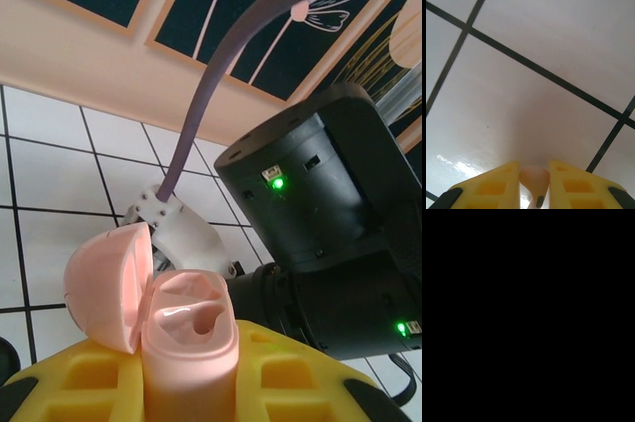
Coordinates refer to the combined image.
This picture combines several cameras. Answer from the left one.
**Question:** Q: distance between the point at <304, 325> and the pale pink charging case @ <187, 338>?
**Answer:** approx 11.7 cm

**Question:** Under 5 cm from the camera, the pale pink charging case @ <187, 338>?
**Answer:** no

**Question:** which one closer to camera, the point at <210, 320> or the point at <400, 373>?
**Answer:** Looks like the point at <210, 320>.

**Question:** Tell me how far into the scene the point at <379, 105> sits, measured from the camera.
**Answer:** The point at <379, 105> sits about 81.9 cm away.

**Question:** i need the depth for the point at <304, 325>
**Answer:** The depth is 17.4 cm.

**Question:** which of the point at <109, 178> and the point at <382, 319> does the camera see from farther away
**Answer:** It's the point at <109, 178>.

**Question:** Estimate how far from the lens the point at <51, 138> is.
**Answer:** It's about 39.2 cm away.

